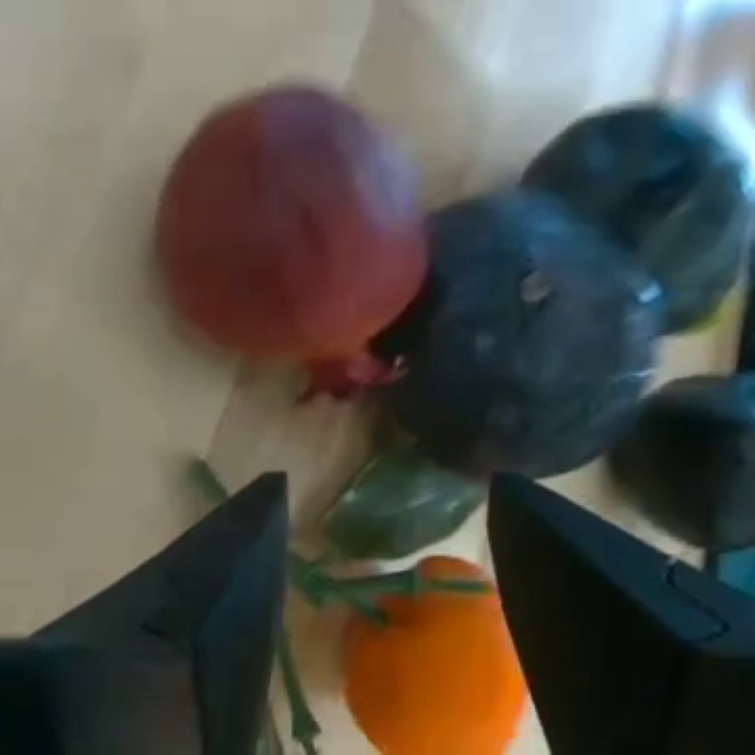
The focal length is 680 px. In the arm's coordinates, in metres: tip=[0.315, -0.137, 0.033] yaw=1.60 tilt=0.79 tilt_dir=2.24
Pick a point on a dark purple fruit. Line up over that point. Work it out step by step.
Dark purple fruit: pixel (523, 338)
Going straight down, the gripper lands at: (243, 487)
Gap right in the image ≈ 0.033 m
Gap up in the image ≈ 0.029 m
Image right, in the arm's axes = (cos(yaw), sin(yaw)) = (cos(1.60), sin(1.60)) = (-0.029, 1.000)
Image up, in the arm's axes = (-sin(yaw), cos(yaw)) = (-1.000, -0.029)
Move = gap right · image right + gap up · image up = 0.033 · (-0.029, 1.000) + 0.029 · (-1.000, -0.029) = (-0.030, 0.032) m
New position = tip + move = (0.315, -0.137) + (-0.030, 0.032) = (0.285, -0.105) m
Length of the move = √((-0.030)² + 0.032²) = 0.044 m
Lined up already (within 0.02 m)? 0.044 ≥ 0.02, so no
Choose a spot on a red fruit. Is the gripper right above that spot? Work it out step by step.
Red fruit: pixel (288, 217)
Going straight down, the gripper lands at: (243, 487)
Gap right in the image ≈ -0.017 m, ignoring height (the point only appears right of the landing spot because of the viewpoint)
Gap up in the image ≈ 0.046 m
Image right, in the arm's axes = (cos(yaw), sin(yaw)) = (cos(1.60), sin(1.60)) = (-0.029, 1.000)
Image up, in the arm's axes = (-sin(yaw), cos(yaw)) = (-1.000, -0.029)
Move = gap right · image right + gap up · image up = -0.017 · (-0.029, 1.000) + 0.046 · (-1.000, -0.029) = (-0.046, -0.018) m
New position = tip + move = (0.315, -0.137) + (-0.046, -0.018) = (0.269, -0.155) m
Length of the move = √((-0.046)² + (-0.018)²) = 0.049 m
Lined up (within 0.02 m)? 0.049 ≥ 0.02, so no
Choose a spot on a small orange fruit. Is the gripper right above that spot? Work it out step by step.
Small orange fruit: pixel (433, 680)
Going straight down, the gripper lands at: (243, 487)
Gap right in the image ≈ 0.027 m
Gap up in the image ≈ -0.039 m
Image right, in the arm's axes = (cos(yaw), sin(yaw)) = (cos(1.60), sin(1.60)) = (-0.029, 1.000)
Image up, in the arm's axes = (-sin(yaw), cos(yaw)) = (-1.000, -0.029)
Move = gap right · image right + gap up · image up = 0.027 · (-0.029, 1.000) + (-0.039) · (-1.000, -0.029) = (0.038, 0.028) m
New position = tip + move = (0.315, -0.137) + (0.038, 0.028) = (0.353, -0.109) m
Length of the move = √(0.038² + 0.028²) = 0.047 m
Lined up (within 0.02 m)? 0.047 ≥ 0.02, so no
